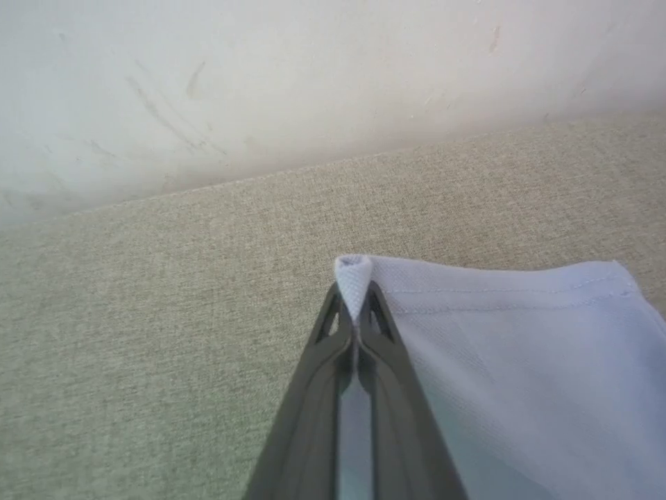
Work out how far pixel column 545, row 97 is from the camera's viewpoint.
Depth: 26.9 cm.

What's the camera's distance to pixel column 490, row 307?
Looks like 14.3 cm.

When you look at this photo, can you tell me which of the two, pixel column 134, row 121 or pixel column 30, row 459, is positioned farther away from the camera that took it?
Pixel column 134, row 121 is farther.

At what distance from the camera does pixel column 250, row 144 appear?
I'd say 28.6 cm.

